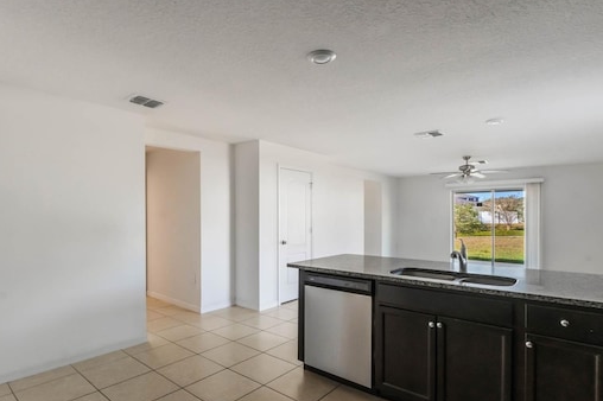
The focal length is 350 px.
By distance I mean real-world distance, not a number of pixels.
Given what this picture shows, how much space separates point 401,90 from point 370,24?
1.07 metres

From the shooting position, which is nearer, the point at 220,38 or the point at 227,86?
the point at 220,38

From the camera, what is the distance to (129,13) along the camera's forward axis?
5.84 ft

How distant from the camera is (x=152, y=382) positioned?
260cm

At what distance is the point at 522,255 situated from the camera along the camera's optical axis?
7247 mm

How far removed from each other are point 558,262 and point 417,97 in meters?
5.81

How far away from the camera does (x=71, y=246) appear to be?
2.93 metres

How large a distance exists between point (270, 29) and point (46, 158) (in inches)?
87.6

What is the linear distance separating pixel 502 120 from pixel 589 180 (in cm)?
429

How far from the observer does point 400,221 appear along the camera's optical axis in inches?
356

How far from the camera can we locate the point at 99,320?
3.08 meters

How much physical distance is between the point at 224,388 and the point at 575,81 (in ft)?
11.4

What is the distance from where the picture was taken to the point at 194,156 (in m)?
4.66

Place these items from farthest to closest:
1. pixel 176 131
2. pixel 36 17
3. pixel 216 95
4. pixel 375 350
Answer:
pixel 176 131 → pixel 216 95 → pixel 375 350 → pixel 36 17

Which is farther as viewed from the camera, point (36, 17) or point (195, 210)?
point (195, 210)

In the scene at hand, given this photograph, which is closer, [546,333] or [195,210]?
[546,333]

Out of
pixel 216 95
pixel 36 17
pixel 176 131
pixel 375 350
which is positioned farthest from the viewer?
pixel 176 131

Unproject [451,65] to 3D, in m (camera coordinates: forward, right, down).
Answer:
(2.47, 1.00, -0.90)

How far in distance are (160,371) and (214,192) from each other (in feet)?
8.19

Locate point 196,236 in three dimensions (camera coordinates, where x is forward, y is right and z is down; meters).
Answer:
(4.58, -1.43, 0.50)

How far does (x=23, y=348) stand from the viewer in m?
2.59

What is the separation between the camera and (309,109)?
11.1 feet

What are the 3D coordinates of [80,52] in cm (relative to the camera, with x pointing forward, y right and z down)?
(218, -141, -94)
